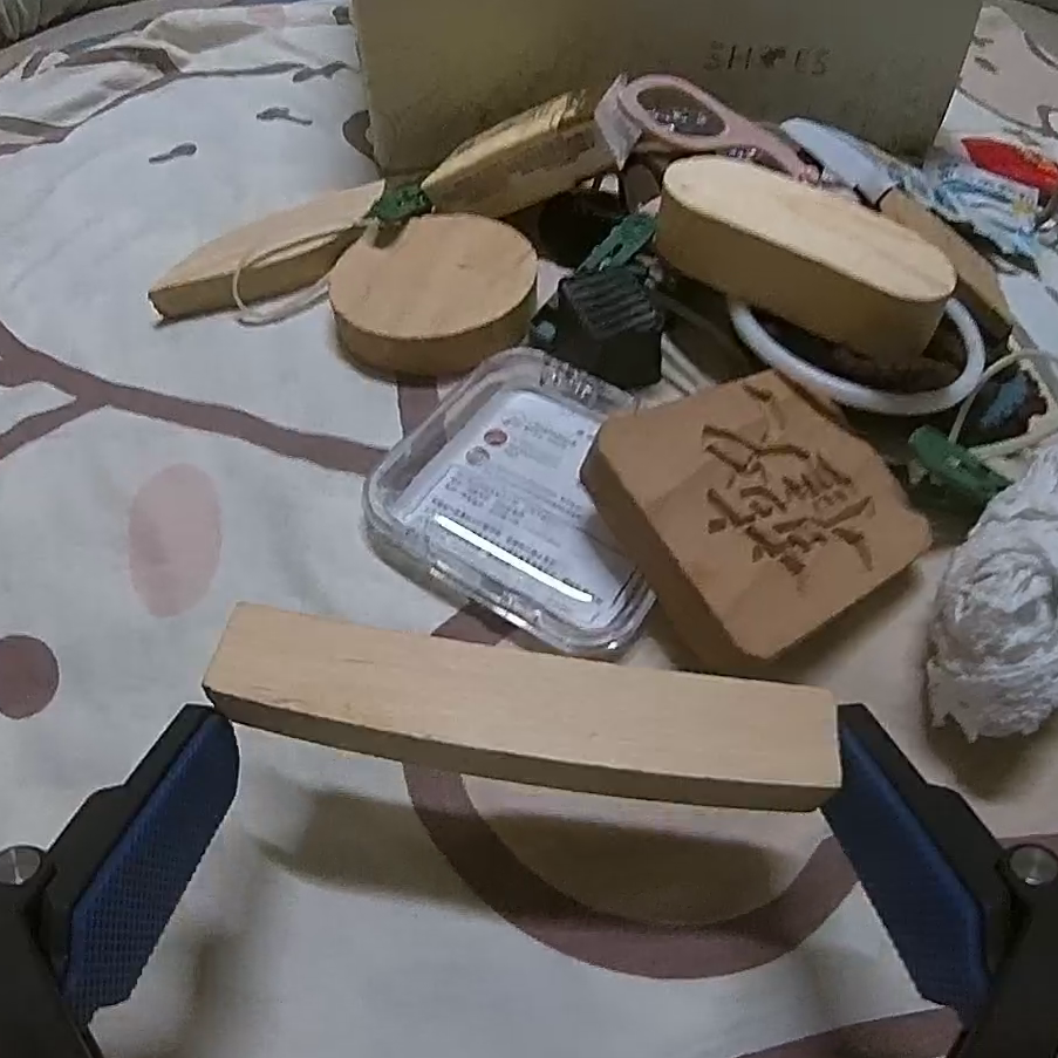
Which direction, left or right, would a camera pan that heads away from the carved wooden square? left
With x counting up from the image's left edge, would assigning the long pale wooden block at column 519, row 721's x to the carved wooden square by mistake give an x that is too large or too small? too small
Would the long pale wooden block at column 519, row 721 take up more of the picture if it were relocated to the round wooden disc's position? no
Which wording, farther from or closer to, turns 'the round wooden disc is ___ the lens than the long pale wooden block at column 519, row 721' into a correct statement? farther from
